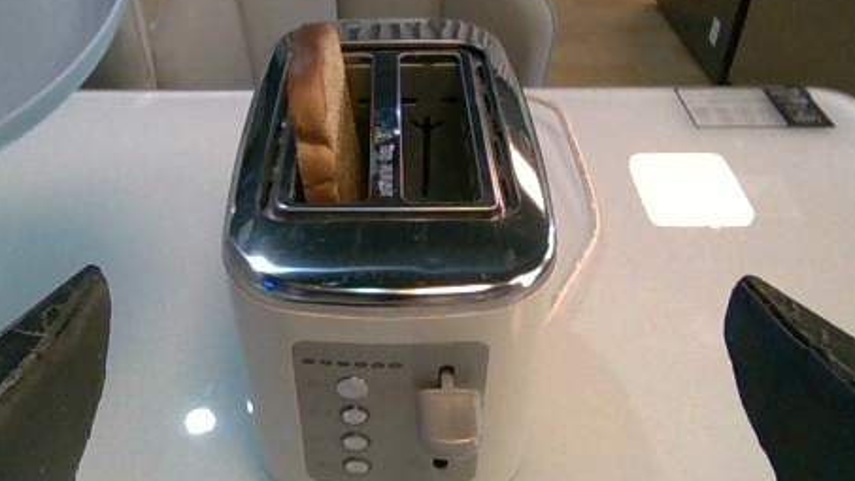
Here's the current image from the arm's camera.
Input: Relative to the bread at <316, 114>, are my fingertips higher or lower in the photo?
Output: lower
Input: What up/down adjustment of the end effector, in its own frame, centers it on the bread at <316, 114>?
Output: down by 4.2 inches
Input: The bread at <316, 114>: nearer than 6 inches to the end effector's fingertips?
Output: no
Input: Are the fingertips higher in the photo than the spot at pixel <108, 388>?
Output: yes
